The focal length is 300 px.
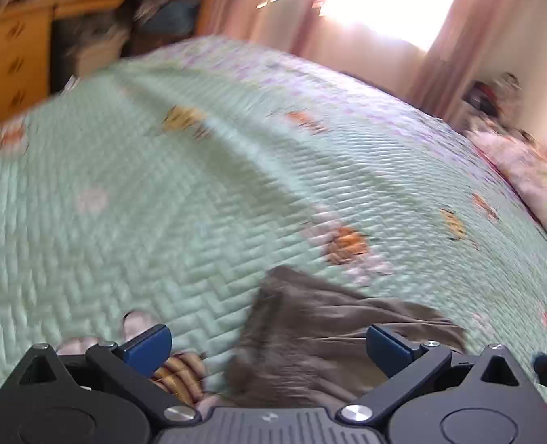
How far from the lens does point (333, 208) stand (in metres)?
0.458

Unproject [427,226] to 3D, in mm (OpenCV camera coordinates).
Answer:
(291, 3, 522)

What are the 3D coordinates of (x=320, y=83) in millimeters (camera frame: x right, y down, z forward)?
(188, -564, 1121)

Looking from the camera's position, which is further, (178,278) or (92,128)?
(92,128)

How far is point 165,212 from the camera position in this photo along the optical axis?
34.2cm

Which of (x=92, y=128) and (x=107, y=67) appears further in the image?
(x=107, y=67)

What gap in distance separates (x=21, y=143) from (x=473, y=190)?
3.829 feet

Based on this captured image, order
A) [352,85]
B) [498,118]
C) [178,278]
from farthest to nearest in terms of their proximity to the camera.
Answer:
[498,118] > [352,85] > [178,278]

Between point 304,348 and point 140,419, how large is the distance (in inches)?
8.16

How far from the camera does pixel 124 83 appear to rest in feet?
1.871

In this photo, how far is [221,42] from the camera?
1.201 m

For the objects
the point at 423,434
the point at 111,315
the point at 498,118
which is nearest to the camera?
the point at 423,434

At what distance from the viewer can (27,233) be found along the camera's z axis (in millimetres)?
249

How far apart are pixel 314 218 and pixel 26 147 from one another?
456mm

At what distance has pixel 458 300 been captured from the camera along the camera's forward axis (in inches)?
15.61

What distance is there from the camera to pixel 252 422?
57 millimetres

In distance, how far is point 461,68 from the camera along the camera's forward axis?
1.895 meters

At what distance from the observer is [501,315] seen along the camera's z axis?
412 millimetres

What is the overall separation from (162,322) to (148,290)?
3.7 cm

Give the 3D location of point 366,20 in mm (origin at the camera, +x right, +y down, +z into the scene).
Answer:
(732, -1625, 1934)

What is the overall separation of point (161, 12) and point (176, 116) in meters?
1.819

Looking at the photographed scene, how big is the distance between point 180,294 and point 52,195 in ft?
0.706
